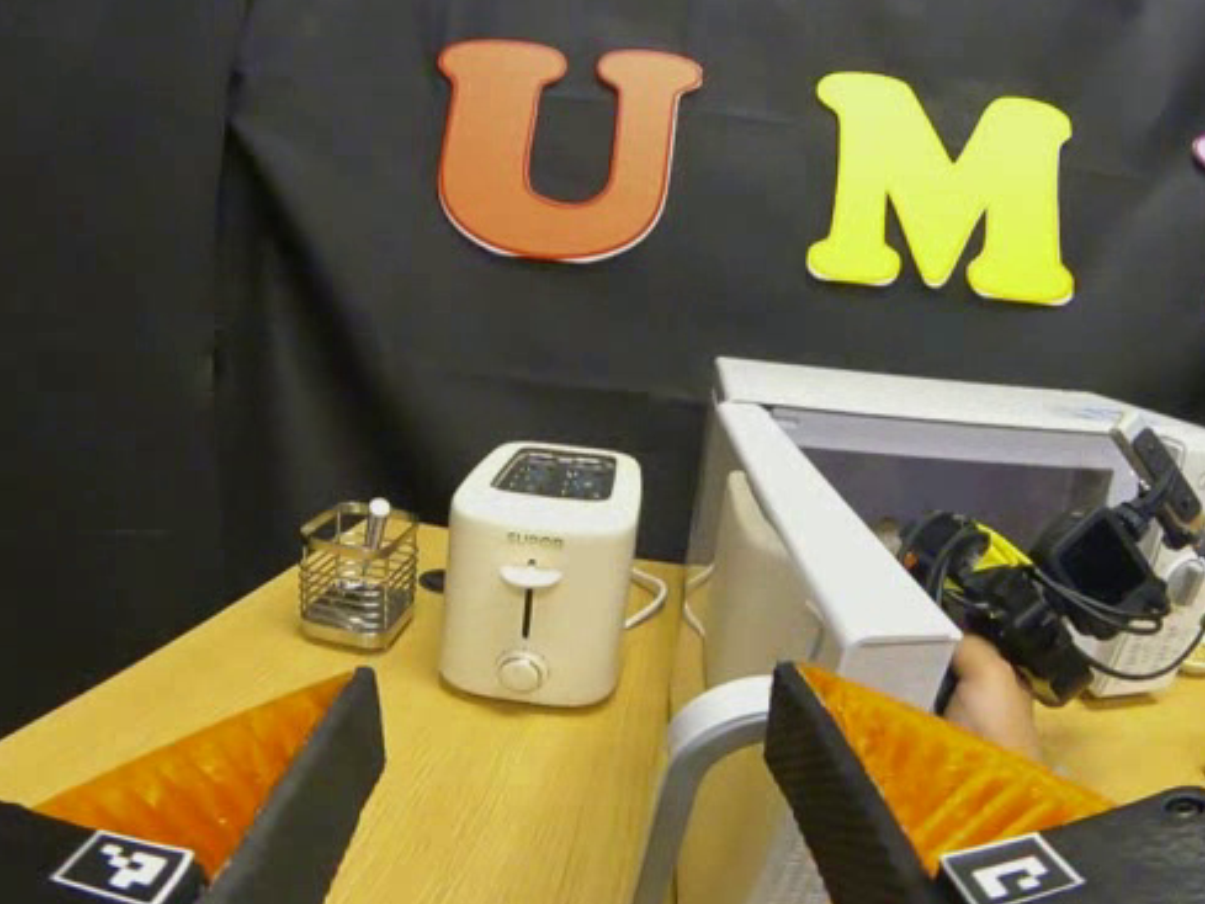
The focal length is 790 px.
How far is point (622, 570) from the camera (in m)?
0.456
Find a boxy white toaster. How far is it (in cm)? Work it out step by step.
Pixel: (548, 501)
Opposite edges: (447, 563), (628, 583)
Apparent size = sqrt((628 - 447)**2 + (583 - 563)**2) = 182 px
True size ~ 10.8 cm
Depth = focal length * true size / apparent size = 790 * 10.8 / 182 = 46.9 cm
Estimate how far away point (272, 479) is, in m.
0.881
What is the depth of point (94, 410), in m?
0.700
